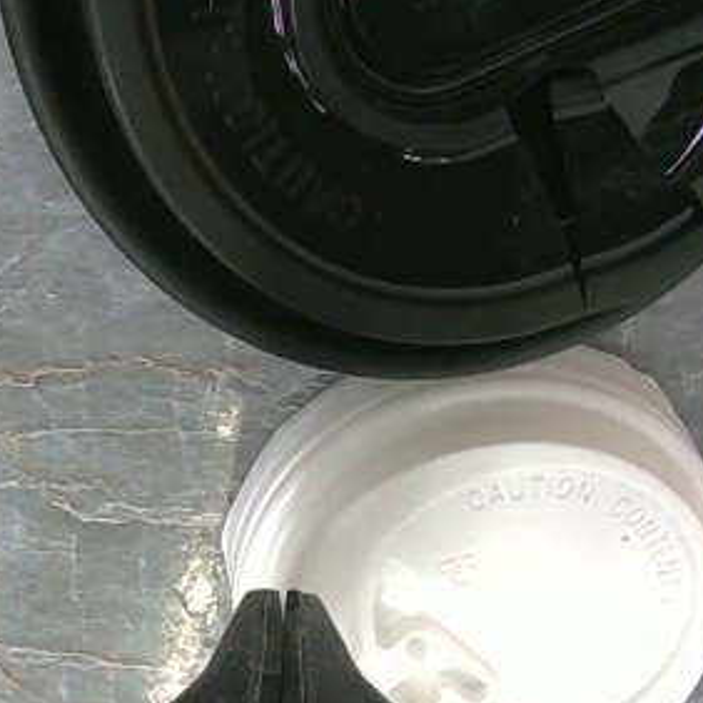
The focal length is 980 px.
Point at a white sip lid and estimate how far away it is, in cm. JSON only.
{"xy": [509, 539], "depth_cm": 15.1}
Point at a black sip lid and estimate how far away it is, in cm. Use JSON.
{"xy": [415, 123], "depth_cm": 9.3}
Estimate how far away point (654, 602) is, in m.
0.16
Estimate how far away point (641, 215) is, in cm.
9.9
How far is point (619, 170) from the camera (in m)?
0.10
